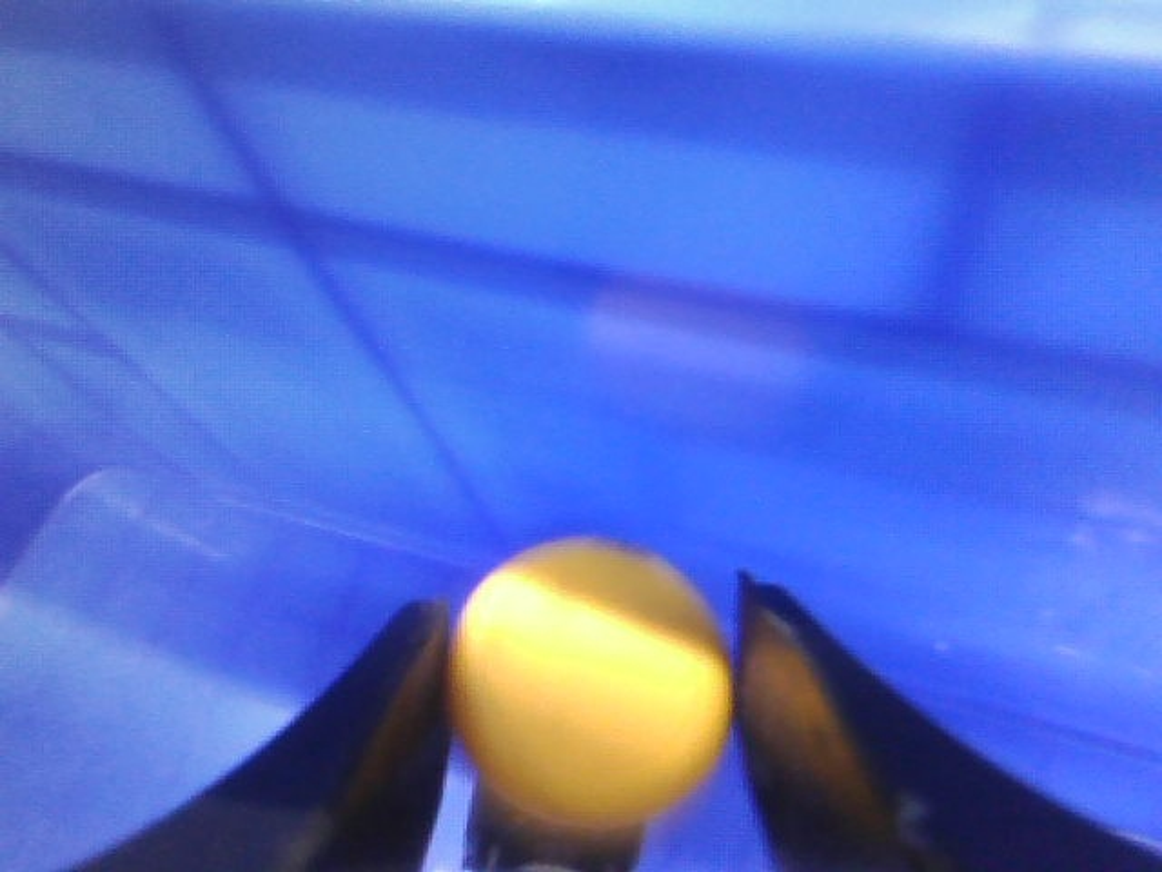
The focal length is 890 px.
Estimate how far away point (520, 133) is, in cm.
7.8
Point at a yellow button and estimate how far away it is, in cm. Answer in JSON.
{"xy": [590, 667], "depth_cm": 10.9}
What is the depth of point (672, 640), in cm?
11.0
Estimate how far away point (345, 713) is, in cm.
8.5
